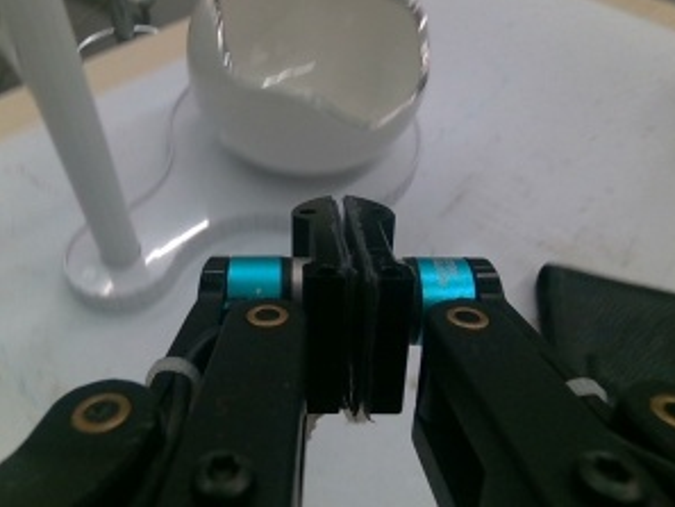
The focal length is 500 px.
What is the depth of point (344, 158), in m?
0.266
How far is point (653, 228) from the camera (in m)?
0.312
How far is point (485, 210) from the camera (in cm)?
31.2
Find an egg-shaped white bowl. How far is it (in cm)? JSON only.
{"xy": [310, 46], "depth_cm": 30.8}
